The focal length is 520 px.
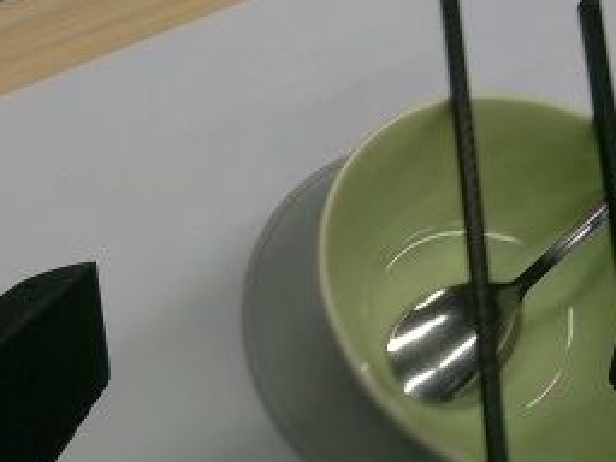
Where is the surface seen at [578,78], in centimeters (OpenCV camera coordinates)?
(14.3, -8.1, 27.6)

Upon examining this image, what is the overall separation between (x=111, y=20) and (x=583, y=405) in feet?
1.026

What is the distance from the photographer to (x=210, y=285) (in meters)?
0.214

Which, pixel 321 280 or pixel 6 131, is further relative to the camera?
pixel 6 131

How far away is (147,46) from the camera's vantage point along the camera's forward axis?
0.277 meters

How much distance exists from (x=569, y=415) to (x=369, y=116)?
158 mm

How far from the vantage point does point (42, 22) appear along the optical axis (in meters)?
0.312

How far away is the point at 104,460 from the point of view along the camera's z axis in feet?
0.597

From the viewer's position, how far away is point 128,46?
0.906 ft

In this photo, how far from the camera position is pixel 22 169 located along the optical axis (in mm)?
238

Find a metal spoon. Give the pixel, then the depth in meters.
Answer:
(441, 340), 0.175 meters

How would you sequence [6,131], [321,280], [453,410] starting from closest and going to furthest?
1. [321,280]
2. [453,410]
3. [6,131]

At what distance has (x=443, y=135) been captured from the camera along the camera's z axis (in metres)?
0.182

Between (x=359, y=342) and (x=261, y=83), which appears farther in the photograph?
(x=261, y=83)

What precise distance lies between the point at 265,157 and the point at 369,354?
0.109 meters

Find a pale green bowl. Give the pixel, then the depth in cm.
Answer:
[525,184], 19.7 cm

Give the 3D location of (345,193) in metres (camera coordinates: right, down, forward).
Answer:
(0.012, -0.011, 0.162)

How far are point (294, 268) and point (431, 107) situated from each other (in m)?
0.084

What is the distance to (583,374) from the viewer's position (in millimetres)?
183
